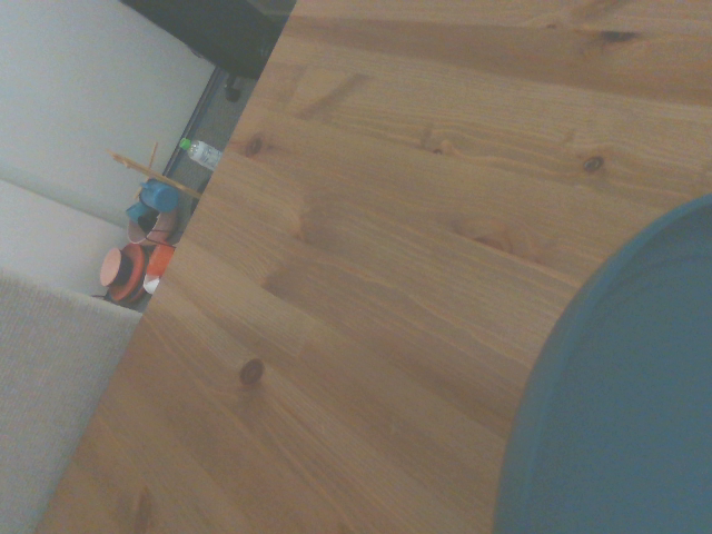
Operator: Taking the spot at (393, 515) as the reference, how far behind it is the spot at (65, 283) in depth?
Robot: Roughly 180 cm
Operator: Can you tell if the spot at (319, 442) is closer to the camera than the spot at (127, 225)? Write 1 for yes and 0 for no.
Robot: 1
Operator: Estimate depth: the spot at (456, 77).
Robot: Roughly 47 cm
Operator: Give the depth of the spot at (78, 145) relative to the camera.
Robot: Roughly 213 cm
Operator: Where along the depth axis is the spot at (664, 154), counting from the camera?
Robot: Roughly 34 cm
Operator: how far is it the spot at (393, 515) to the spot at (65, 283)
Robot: Roughly 204 cm
